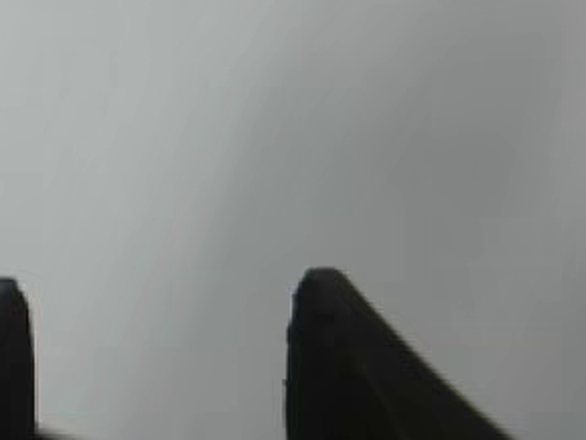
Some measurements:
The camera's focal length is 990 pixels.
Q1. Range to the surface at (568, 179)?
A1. It's 29.4 cm away.

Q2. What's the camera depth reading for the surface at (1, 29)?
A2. 25.6 cm or so.

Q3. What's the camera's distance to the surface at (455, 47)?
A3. Roughly 27.9 cm.

